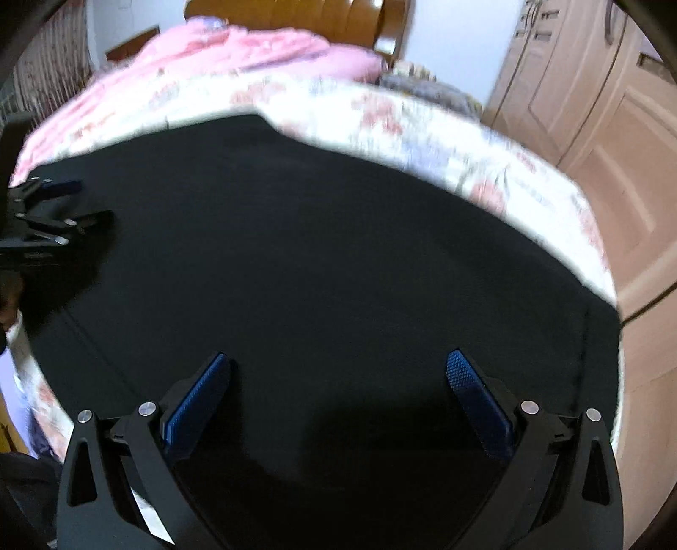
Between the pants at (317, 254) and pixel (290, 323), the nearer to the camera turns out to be pixel (290, 323).
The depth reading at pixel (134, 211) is 15 cm.
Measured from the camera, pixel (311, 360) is 11 cm away.
